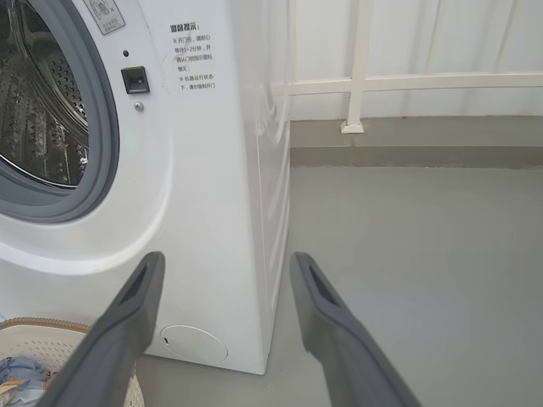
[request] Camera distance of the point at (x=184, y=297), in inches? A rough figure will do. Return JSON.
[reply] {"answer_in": 15}
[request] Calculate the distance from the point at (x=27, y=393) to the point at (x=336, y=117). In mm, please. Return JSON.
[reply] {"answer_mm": 1049}
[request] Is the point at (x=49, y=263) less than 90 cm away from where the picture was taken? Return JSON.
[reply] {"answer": true}
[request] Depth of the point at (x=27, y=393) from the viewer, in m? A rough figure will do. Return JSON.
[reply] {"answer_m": 0.38}
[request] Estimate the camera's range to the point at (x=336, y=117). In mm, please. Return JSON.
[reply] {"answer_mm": 1087}
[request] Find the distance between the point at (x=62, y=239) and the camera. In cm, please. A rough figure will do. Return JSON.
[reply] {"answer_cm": 38}
